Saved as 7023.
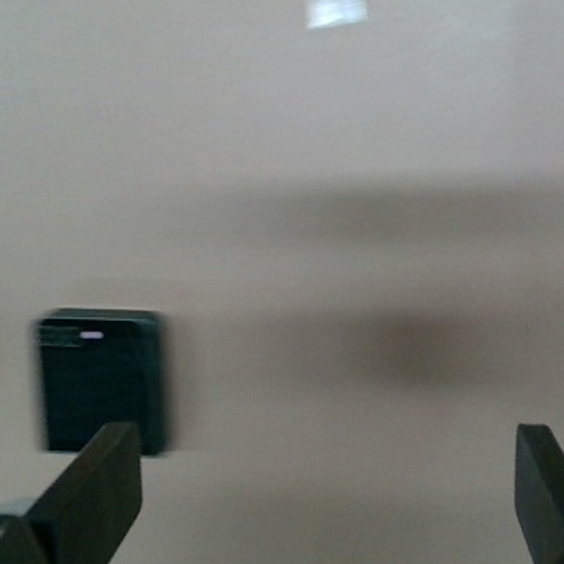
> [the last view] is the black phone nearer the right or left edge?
left
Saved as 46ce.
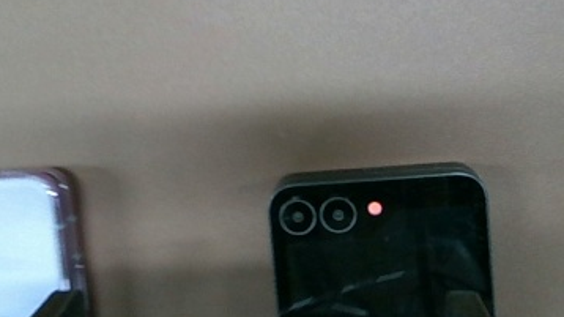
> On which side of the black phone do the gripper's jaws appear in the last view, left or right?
left
